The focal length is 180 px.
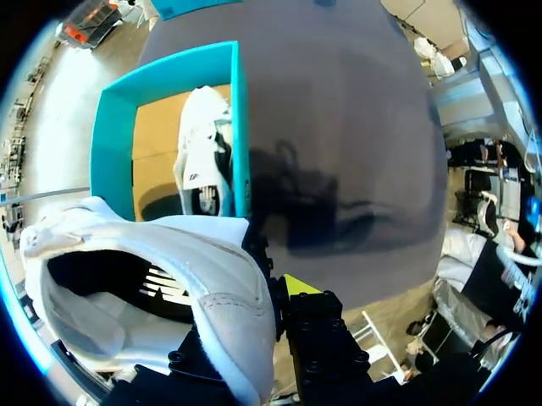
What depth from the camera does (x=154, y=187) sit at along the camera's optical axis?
34.1 centimetres

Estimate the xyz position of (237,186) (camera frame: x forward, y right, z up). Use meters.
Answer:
(0.217, -0.040, 0.025)

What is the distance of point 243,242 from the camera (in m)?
0.110

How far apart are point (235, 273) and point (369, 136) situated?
41.8 cm

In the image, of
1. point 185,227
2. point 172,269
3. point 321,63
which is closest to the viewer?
point 172,269

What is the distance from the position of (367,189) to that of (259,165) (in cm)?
24.7

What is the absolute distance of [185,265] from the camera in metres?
0.071

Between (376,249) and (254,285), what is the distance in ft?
1.380

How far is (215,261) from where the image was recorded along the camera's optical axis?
7.8cm

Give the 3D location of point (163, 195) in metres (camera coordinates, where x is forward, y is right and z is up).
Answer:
(0.345, -0.233, 0.025)

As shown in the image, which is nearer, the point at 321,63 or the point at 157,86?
the point at 157,86

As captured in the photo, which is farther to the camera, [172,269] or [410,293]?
[410,293]

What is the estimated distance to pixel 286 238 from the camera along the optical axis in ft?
1.226

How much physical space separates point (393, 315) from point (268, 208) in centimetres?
206.6

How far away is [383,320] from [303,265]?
6.076ft

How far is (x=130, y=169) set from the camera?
32.9cm

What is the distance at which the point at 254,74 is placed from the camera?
32.4 centimetres

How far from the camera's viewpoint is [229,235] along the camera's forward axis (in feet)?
0.368

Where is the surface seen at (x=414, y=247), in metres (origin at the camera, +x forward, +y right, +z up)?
(0.394, 0.430, -0.120)

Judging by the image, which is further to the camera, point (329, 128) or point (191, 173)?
point (329, 128)

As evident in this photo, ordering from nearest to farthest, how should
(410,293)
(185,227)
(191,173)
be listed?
(185,227) → (191,173) → (410,293)

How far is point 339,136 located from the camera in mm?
349

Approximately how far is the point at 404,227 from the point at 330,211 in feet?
0.782
